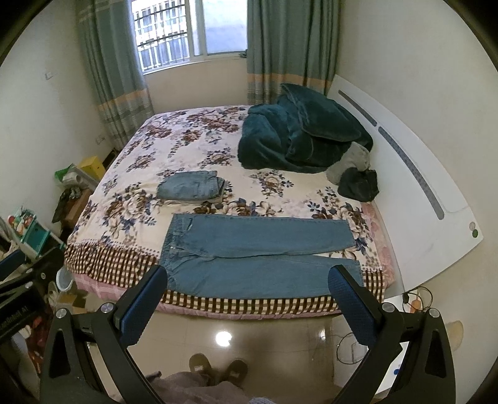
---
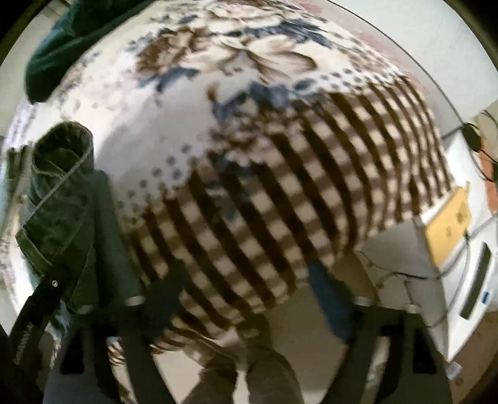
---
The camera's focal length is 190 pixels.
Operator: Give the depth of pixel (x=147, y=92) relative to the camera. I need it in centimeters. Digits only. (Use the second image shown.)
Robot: 24.0
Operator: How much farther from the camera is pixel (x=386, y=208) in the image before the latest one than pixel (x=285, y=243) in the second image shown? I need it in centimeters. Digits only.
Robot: 63.6
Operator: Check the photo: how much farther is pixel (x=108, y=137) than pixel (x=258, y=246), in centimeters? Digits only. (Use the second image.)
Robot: 3.9
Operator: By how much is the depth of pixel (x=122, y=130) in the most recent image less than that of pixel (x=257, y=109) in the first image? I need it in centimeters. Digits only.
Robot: 103.7
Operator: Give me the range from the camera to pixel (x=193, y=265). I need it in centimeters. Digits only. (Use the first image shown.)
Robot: 70.3
